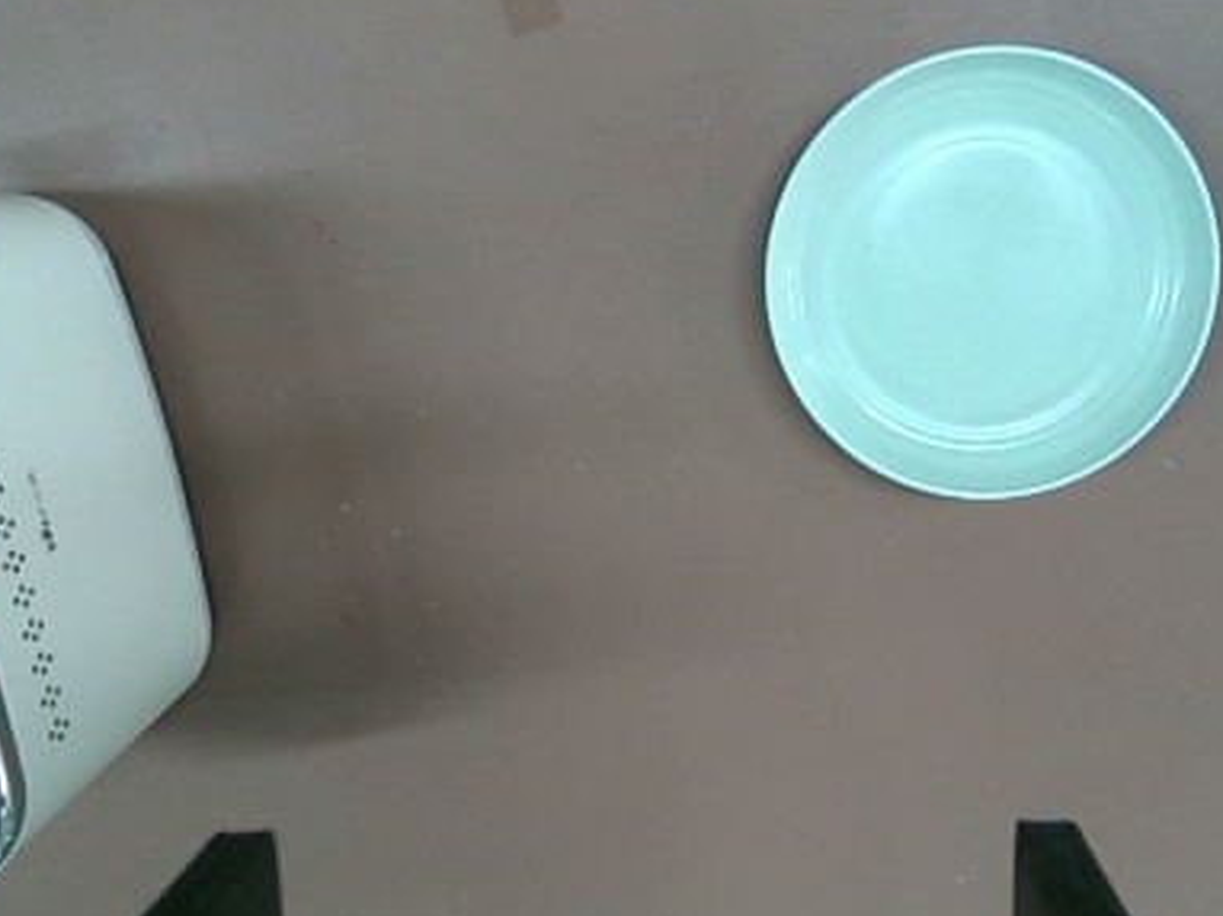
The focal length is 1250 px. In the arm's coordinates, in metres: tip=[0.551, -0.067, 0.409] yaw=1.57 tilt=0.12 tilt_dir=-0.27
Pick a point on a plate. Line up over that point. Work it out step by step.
Plate: at (997, 245)
Where the gripper would land: (738, 340)
Gap right in the picture ≈ 0.117 m
Gap up in the picture ≈ 0.042 m
Picture right, in the arm's axes = (cos(yaw), sin(yaw)) = (cos(1.57), sin(1.57)) = (0.001, 1.000)
Picture up, in the arm's axes = (-sin(yaw), cos(yaw)) = (-1.000, 0.001)
Move = gap right * picture right + gap up * picture up = 0.117 * (0.001, 1.000) + 0.042 * (-1.000, 0.001) = (-0.042, 0.117) m
Target = tip + move = (0.551, -0.067) + (-0.042, 0.117) = (0.509, 0.050) m
Length of the move = sqrt((-0.042)^2 + 0.117^2) = 0.124 m
Lined up before the move (within 0.02 m)? 0.124 >= 0.02, so no
